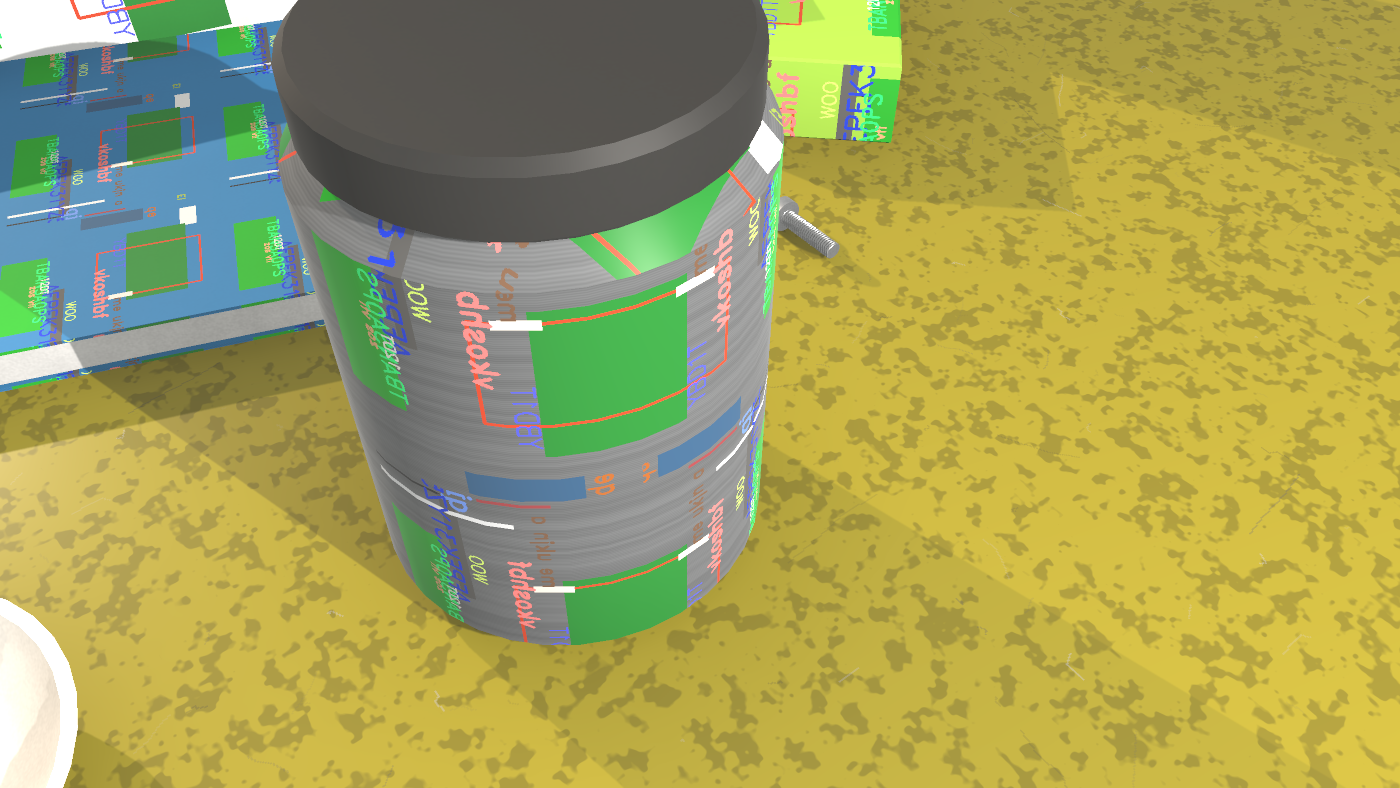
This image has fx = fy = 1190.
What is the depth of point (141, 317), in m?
0.30
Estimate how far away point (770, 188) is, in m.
0.19
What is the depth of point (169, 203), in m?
0.33
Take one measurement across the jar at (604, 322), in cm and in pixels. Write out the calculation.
Physical span ~ 7.7 cm
Edge pixels: (324, 322), (770, 322)
Span in the image = 770 - 324 = 446 px
